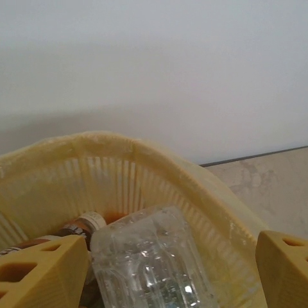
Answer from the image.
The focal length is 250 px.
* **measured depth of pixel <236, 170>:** 22.9 in
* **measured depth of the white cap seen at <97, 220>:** 9.7 in
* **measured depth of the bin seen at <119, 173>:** 8.6 in
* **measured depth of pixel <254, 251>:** 5.8 in
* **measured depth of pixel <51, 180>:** 8.0 in
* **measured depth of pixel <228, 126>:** 20.4 in
